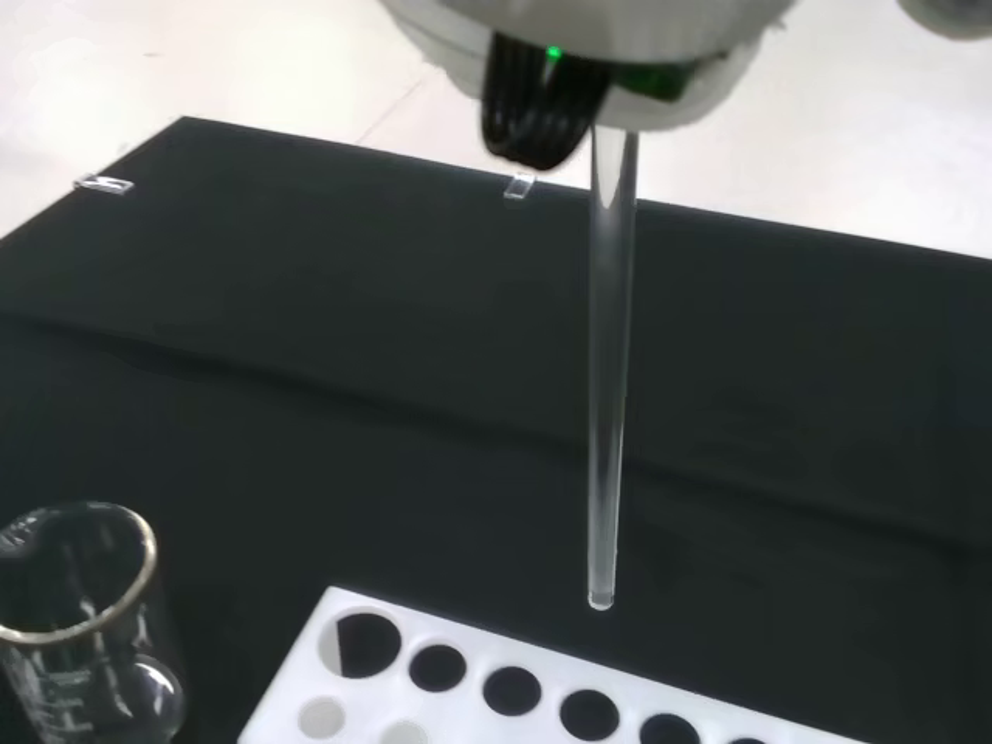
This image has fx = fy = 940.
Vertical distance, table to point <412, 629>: 8.7 cm.
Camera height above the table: 38.6 cm.
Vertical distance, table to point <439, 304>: 0.0 cm.
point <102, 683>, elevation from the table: 5.8 cm.
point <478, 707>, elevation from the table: 8.8 cm.
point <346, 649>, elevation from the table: 7.6 cm.
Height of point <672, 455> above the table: 0.0 cm.
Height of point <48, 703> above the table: 5.2 cm.
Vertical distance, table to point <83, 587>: 6.2 cm.
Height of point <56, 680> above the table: 6.9 cm.
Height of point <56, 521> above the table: 9.0 cm.
